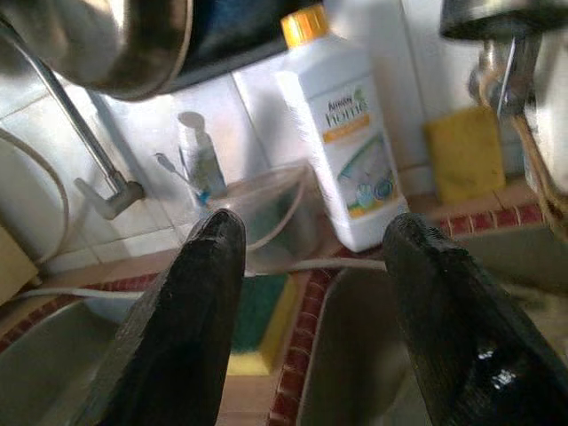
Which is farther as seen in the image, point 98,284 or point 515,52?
point 98,284

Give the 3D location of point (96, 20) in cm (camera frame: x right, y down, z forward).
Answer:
(-17.2, -17.3, 32.8)

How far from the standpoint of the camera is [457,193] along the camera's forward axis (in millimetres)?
371

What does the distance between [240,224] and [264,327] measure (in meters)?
0.20

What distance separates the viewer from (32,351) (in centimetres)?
52.8

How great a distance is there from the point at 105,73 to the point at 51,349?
433 mm

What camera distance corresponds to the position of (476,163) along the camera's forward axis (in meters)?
0.35

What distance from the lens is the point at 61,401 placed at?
0.54 meters

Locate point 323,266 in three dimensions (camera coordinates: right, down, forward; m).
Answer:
(0.041, 0.058, 0.361)

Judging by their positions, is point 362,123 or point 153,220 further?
point 153,220

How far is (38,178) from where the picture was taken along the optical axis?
22.39 inches

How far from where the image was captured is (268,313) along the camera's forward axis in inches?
11.55

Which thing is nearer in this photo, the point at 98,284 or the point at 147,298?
the point at 147,298

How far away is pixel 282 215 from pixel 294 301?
0.09 meters

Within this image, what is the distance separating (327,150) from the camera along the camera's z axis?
0.32m

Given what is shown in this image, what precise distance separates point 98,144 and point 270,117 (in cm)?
24.1

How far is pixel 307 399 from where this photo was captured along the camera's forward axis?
0.26 meters

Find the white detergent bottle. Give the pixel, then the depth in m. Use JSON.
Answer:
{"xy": [342, 168], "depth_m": 0.323}
